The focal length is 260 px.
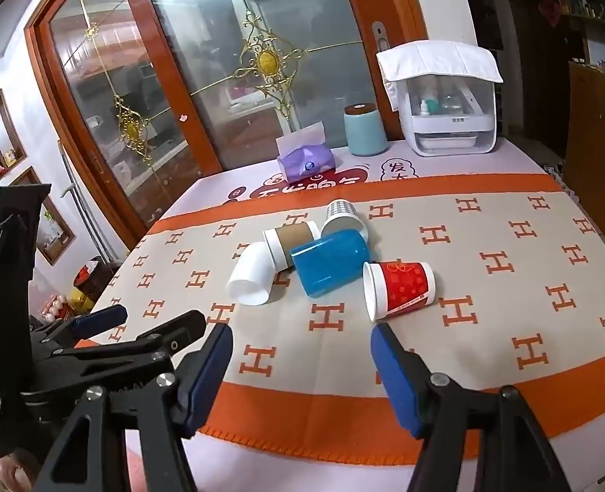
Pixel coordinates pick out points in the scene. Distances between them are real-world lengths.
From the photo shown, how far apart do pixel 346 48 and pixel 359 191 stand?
0.468 metres

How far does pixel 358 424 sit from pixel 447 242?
11.54 inches

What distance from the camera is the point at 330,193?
56.9cm

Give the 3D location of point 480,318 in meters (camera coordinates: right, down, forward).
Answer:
(0.218, 0.086, 0.258)

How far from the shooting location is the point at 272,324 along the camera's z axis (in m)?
0.348

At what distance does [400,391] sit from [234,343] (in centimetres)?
30.3

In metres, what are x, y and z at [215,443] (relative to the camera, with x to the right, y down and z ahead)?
(-0.101, 0.229, 0.229)

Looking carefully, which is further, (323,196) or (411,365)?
(323,196)

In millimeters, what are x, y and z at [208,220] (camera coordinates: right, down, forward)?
(-244, -69, 649)

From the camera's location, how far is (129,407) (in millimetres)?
60

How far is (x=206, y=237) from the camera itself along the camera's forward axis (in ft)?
1.912

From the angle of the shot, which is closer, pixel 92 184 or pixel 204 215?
pixel 204 215

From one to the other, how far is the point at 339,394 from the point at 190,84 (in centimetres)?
97.0

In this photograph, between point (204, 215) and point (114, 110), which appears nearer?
point (204, 215)

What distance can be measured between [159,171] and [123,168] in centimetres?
21.7

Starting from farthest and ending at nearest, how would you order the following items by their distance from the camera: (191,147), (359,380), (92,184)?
1. (92,184)
2. (191,147)
3. (359,380)

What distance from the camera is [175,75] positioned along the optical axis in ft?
2.237

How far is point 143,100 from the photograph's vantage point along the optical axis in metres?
0.845

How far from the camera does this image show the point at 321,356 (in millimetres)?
292

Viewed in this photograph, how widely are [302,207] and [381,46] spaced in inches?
21.12

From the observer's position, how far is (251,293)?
0.371 m

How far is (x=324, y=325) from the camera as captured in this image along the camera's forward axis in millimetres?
325

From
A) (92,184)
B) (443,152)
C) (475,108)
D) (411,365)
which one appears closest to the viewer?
(411,365)
